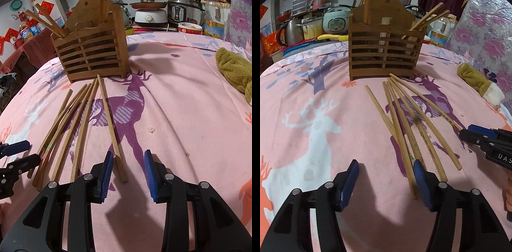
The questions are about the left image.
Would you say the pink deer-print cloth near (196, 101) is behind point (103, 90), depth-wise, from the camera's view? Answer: nope
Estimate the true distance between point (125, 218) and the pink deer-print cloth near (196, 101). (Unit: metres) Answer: 0.174 metres
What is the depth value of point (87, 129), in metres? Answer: 0.159 metres
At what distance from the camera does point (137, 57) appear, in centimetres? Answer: 26.6 centimetres
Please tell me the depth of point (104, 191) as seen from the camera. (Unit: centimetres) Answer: 6.8 centimetres
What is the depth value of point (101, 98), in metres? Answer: 0.192 metres
